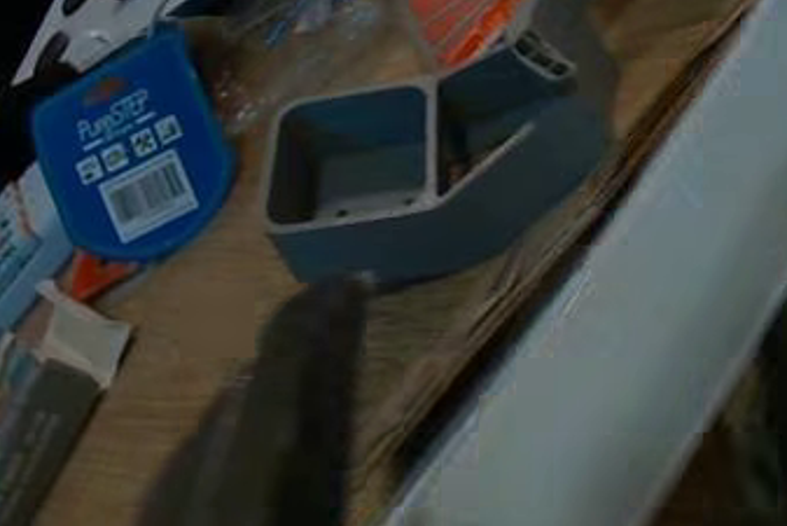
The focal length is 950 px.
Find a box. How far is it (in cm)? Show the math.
Pixel: (713, 218)
Edge pixels: (602, 232), (763, 336)
Apparent size = √((763 − 602)² + (336 − 232)²) = 192 px
Actual size ≈ 1.9 cm
Distance from the camera = focal length × actual size / apparent size = 950 × 1.9 / 192 = 9.4 cm
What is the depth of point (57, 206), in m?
0.393
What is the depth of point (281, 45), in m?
0.394
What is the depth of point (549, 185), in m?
0.245
